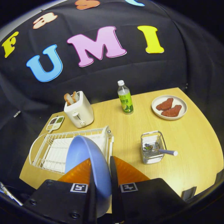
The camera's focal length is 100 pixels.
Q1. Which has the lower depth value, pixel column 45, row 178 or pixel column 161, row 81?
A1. pixel column 45, row 178

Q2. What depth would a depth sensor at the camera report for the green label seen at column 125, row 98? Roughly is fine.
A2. 47 cm

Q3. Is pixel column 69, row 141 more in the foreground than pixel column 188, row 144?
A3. no

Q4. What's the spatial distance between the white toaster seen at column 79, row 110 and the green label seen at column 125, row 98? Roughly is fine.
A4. 24 cm

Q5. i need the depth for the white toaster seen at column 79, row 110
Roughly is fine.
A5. 49 cm

